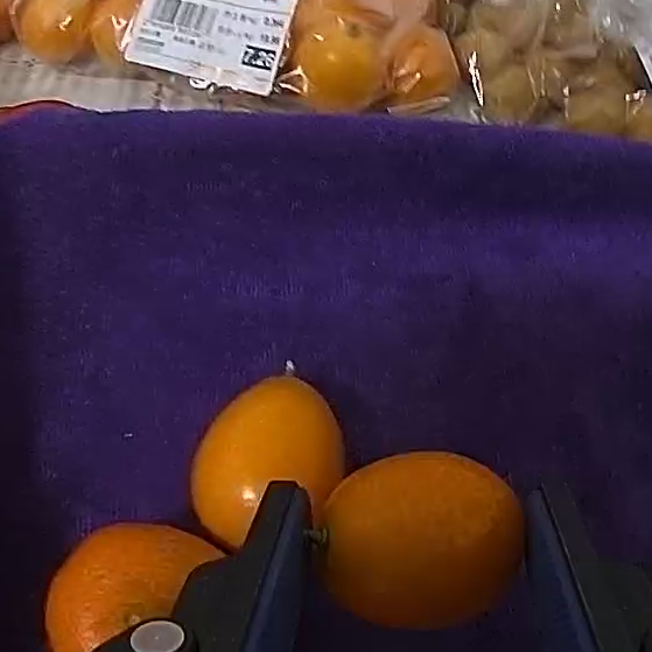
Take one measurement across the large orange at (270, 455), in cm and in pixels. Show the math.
Physical size ≈ 3.4 cm
Edge pixels: (190, 487), (340, 428)
Apparent size = √((340 - 190)² + (487 - 428)²) = 161 px
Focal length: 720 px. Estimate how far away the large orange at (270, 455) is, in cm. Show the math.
Distance = focal length × physical size / apparent size = 720 × 3.4 / 161 = 15.2 cm
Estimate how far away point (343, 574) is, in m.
0.113
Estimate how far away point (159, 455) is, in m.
0.161
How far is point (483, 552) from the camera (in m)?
0.112
